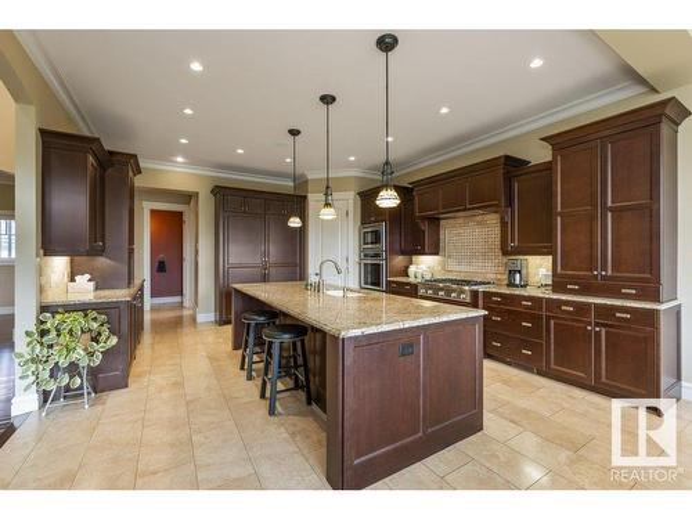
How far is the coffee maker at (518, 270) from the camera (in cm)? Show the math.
Opposite edges: (517, 257), (517, 287)
Actual span: about 36.1 cm
Apparent span = 287 - 257 = 30 px
Focal length: about 320 px
Distance from the camera = focal length * actual span / apparent span = 320 * 36.1 / 30 = 385.1 cm
